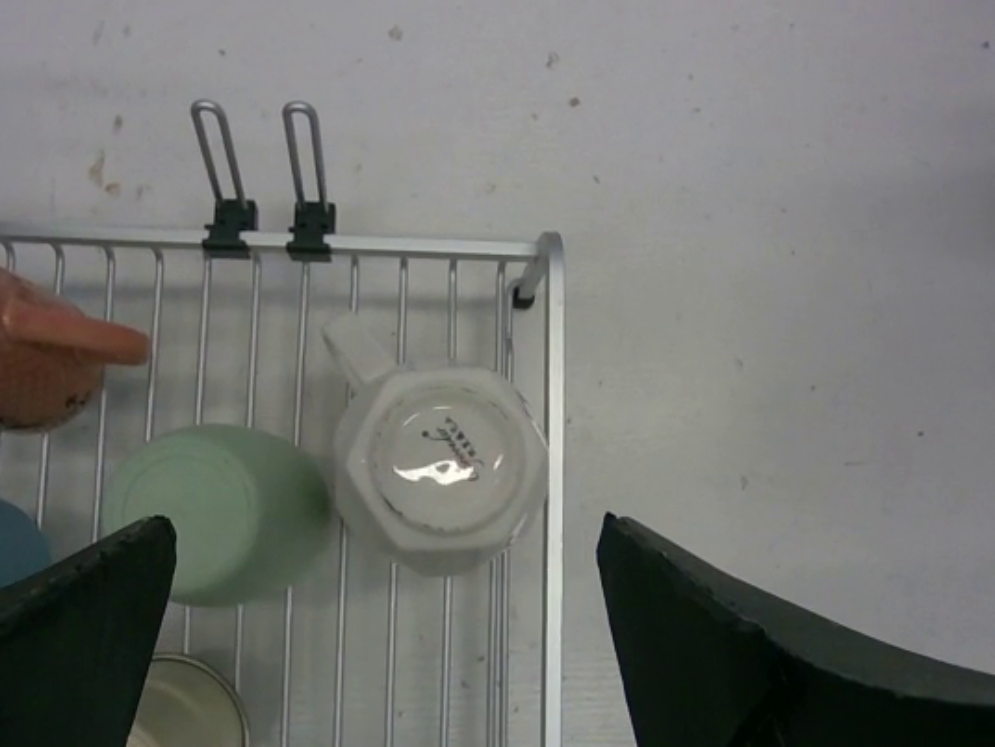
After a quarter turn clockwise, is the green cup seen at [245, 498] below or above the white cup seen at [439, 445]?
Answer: Above.
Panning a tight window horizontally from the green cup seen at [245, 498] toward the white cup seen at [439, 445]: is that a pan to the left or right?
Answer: Right.
